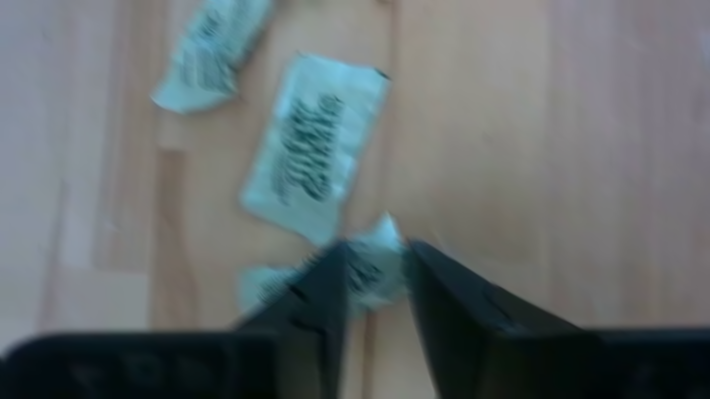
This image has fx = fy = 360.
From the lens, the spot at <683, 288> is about 9.3 cm away.
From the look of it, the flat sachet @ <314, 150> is 11.7 cm from the camera.
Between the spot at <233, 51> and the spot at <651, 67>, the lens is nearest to the spot at <651, 67>.
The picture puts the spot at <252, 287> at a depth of 12.2 cm.
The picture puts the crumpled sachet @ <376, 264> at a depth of 10.8 cm.
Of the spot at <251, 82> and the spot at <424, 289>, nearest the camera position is the spot at <424, 289>.
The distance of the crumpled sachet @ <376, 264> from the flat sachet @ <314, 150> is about 4.1 cm.
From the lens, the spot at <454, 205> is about 10.8 cm away.
